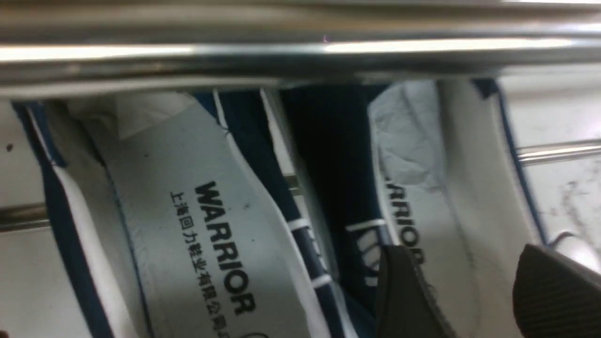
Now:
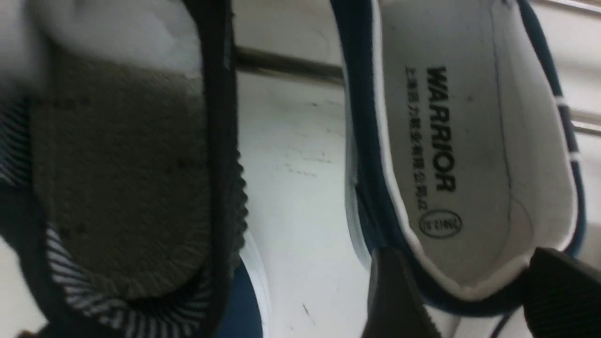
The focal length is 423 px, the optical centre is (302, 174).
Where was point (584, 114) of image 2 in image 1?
hidden
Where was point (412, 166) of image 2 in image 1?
[203, 299]
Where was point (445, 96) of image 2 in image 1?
[221, 211]
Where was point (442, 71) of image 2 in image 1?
[211, 186]
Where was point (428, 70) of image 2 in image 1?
[196, 189]
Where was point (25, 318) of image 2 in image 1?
out of view
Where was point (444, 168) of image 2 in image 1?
[239, 288]
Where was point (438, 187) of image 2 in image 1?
[237, 311]
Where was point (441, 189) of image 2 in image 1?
[240, 313]
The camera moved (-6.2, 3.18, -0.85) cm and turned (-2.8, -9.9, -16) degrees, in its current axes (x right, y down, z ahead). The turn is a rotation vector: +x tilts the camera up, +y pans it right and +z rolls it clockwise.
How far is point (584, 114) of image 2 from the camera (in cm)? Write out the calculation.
In image 1: hidden, so can't triangulate
Estimated depth ≈ 29.5 cm
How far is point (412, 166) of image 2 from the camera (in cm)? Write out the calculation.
In image 1: (203, 299)
Lens distortion: small
With the camera's turn undone = (203, 299) rotated by (2.8, 9.9, 16) degrees = (251, 253)
Parallax in x = 251 - 412 = -161 px
Pixels from centre = 251 - 302 = -51 px
Depth = (focal length · move right - pixels from centre · move ahead) / parallax = (423 · (-6.2) - (-51) · (-0.85)) / (-161) = (-2622.6 - 43.35) / (-161) = -2665.95 / (-161) = 16.6 cm
